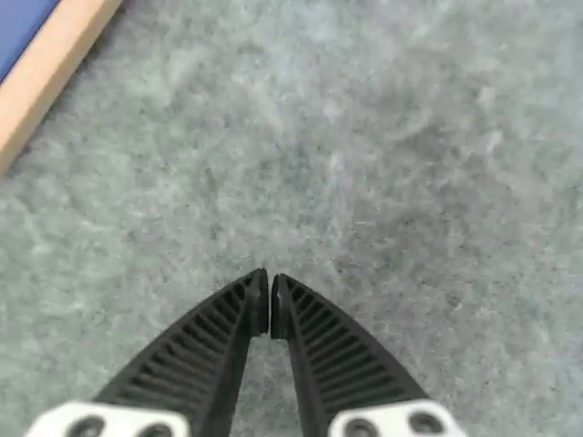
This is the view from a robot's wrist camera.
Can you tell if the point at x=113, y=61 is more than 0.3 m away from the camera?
no
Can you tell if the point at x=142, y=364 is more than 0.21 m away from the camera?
no
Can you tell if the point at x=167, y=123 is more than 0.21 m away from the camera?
no
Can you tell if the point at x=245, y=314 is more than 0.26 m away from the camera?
no
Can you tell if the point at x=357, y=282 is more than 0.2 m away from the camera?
no
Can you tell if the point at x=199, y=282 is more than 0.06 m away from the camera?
yes
